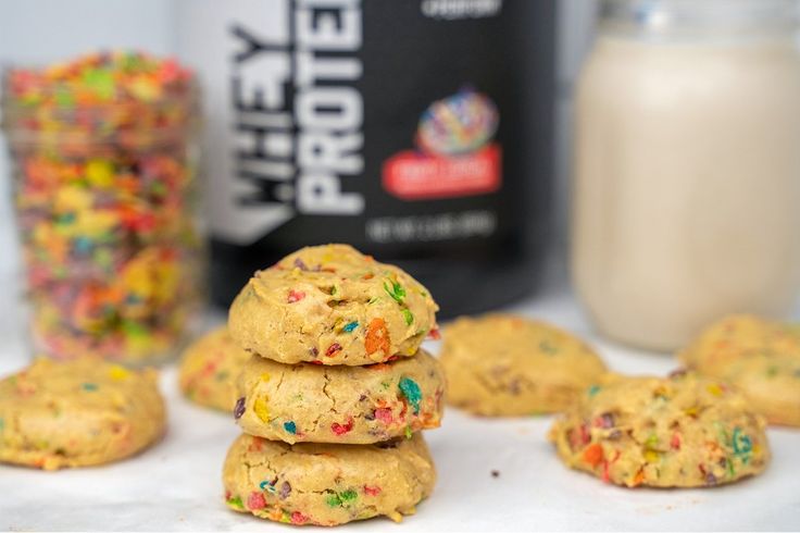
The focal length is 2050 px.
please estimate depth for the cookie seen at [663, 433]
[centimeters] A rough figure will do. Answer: Close to 62 centimeters.
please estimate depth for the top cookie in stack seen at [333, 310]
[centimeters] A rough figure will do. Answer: Close to 58 centimeters.
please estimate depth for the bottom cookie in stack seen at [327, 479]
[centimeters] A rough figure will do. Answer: Close to 59 centimeters.
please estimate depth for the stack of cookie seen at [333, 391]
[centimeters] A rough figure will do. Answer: Close to 58 centimeters.
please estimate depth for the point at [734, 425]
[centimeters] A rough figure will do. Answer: Close to 62 centimeters.
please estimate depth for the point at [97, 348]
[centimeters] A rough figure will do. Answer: Close to 72 centimeters.
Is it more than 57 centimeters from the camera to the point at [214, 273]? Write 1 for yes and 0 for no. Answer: 1
